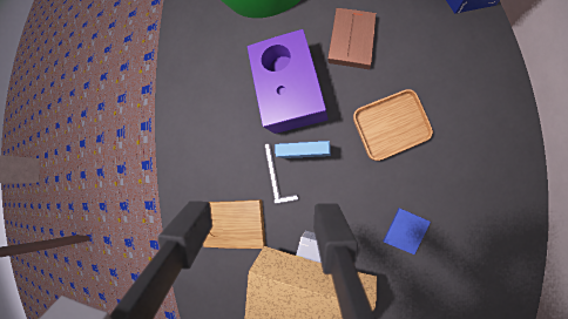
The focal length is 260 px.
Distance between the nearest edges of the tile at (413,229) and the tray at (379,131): 7 cm
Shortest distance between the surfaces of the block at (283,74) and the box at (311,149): 2 cm
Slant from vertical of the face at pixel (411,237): 90°
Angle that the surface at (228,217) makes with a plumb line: 90°
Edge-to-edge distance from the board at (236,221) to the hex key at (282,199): 2 cm
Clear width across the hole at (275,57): 4 cm
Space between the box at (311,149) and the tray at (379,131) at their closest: 4 cm
